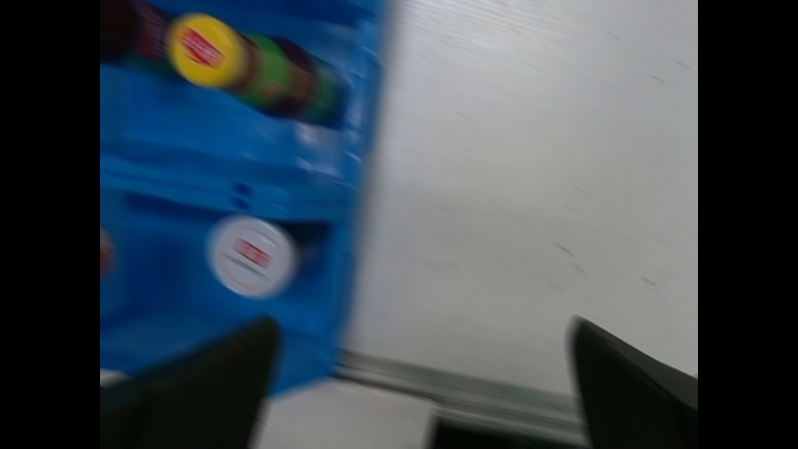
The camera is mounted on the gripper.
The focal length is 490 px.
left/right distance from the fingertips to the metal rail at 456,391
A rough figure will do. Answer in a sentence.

Lining my fingers up with the metal rail at 456,391 takes a sideways move of 18mm right.

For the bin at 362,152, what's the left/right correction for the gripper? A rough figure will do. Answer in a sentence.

Laterally, the bin at 362,152 lies away from the gripper tips by 59mm left.

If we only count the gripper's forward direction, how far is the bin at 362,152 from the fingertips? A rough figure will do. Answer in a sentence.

In the gripper's forward direction, the gap from the tips to the bin at 362,152 measures 236mm.

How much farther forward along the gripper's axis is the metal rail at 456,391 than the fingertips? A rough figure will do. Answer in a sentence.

The axial distance from the jaws to the metal rail at 456,391 is 135mm.

